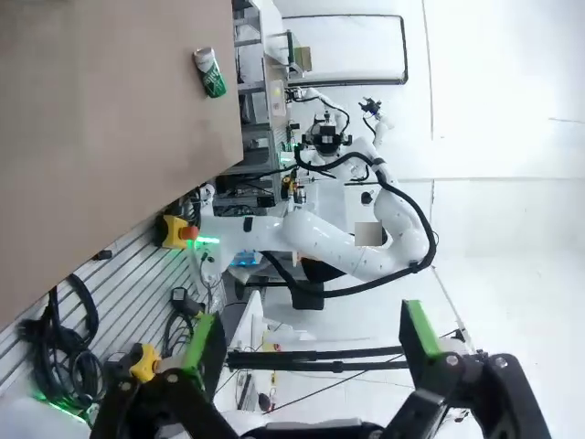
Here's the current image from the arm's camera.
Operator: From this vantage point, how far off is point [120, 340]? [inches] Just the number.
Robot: 24.4
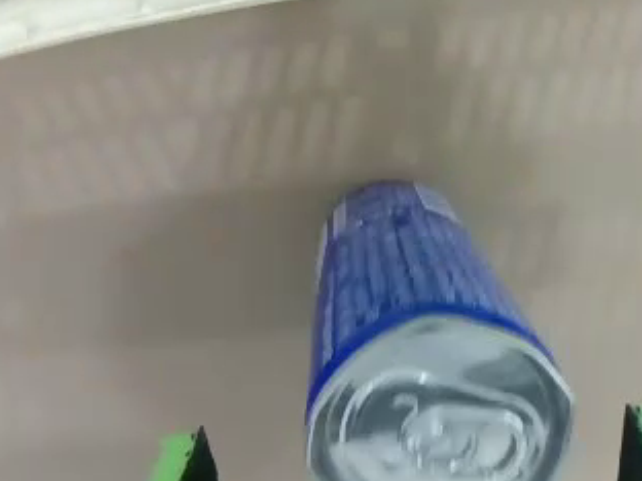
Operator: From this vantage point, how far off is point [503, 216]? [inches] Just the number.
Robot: 10.3
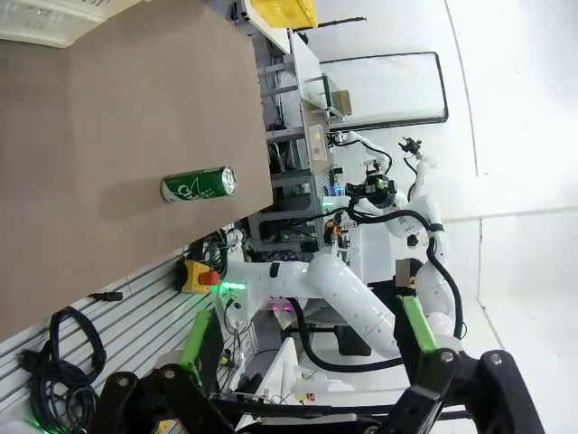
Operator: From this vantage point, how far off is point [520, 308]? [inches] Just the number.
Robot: 137.1
